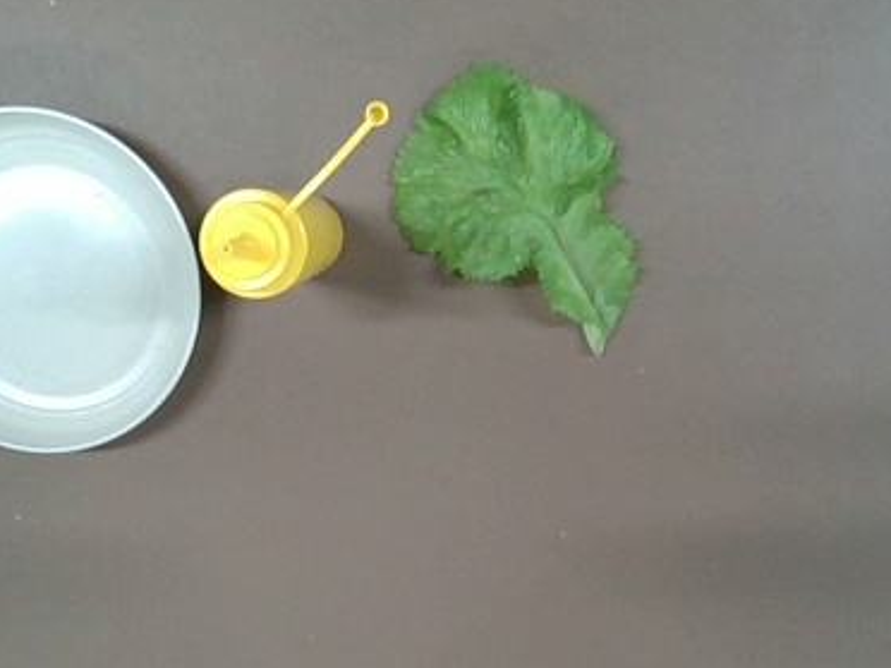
- 3D distance between the lettuce leaf at pixel [506, 164] and the yellow squeeze bottle at pixel [267, 243]: 0.178 meters.
- width across the lettuce leaf: 0.142 meters.
- the lettuce leaf distance from lens: 0.512 meters.
